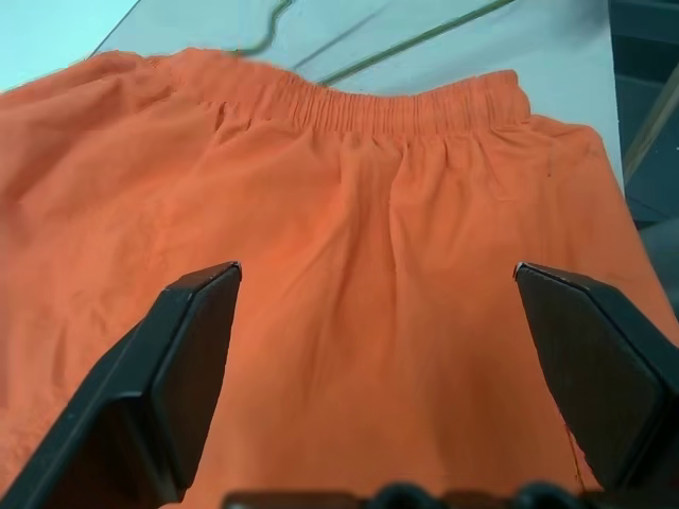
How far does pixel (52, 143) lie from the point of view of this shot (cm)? 20.7
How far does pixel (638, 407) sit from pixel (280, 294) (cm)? 13.8
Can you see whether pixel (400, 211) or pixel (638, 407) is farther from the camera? pixel (400, 211)
